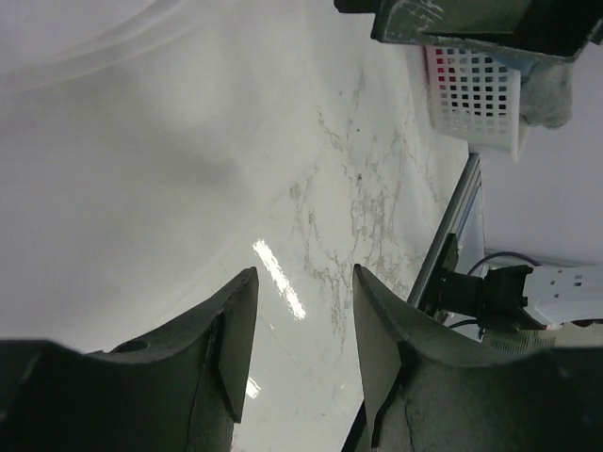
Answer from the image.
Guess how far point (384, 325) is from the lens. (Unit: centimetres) 8.7cm.
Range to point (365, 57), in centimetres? 32.8cm.
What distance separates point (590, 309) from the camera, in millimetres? 423mm.
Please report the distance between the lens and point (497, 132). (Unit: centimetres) 42.6cm.
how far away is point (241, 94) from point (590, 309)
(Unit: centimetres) 45.5cm.
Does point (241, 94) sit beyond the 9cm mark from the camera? Yes.
